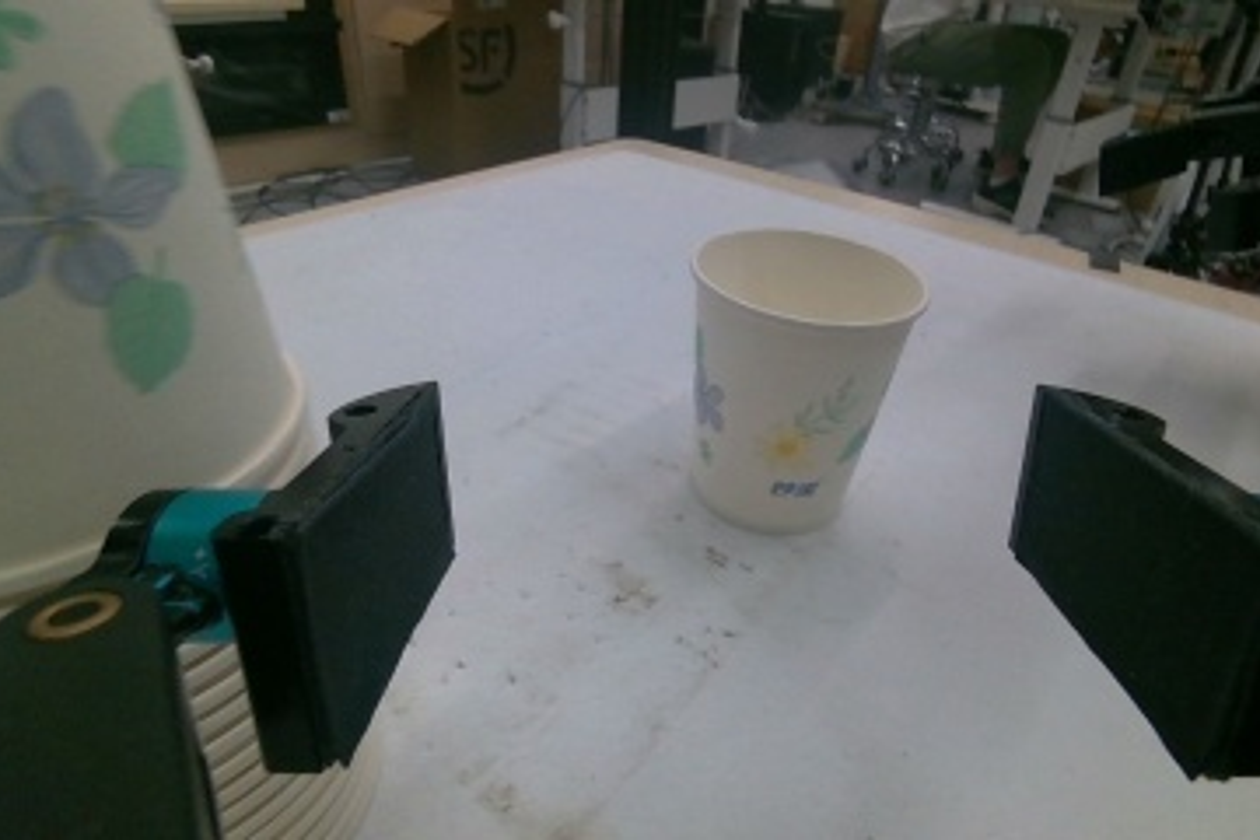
Query: Where along the depth axis is the cup at (806, 376), counting from the camera?
Result: 208 millimetres.
Query: Tell me the width of the cup at (806, 376) in the real world.
Result: 56 millimetres.
